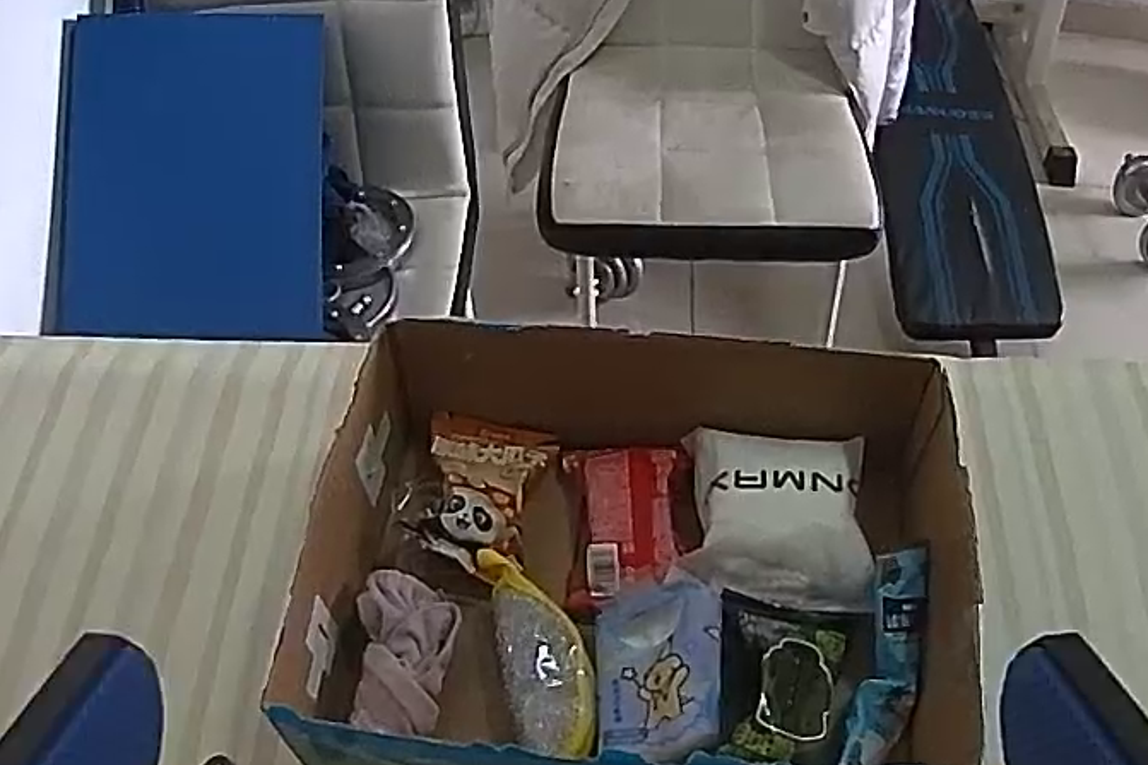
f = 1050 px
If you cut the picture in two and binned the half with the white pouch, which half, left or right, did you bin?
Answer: right
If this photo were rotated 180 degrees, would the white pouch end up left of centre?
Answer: yes
